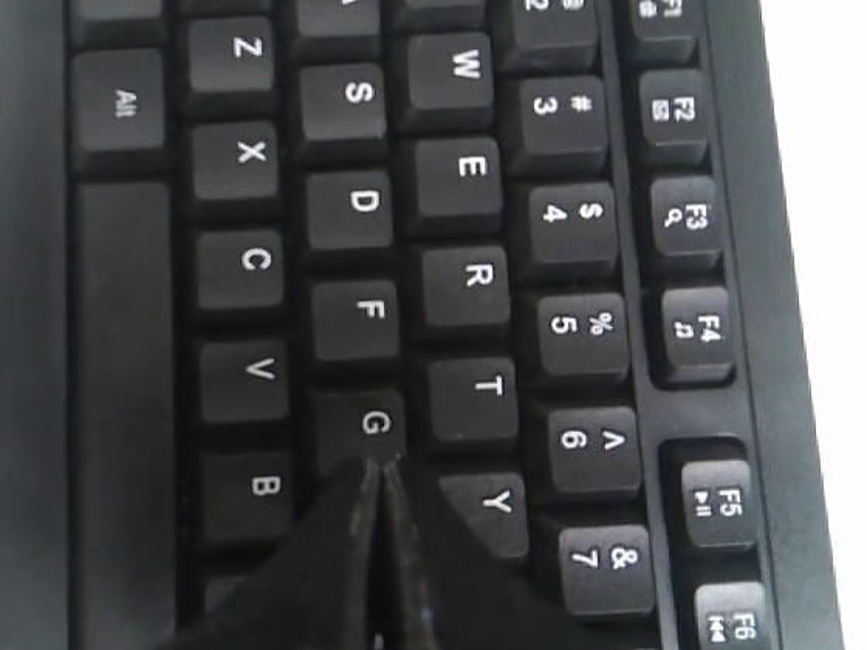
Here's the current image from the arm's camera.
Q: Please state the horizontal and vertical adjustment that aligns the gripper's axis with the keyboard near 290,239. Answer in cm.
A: 1.5 centimetres to the left, then 4.4 centimetres up
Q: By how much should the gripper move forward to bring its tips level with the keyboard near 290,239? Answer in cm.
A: 3.0 centimetres
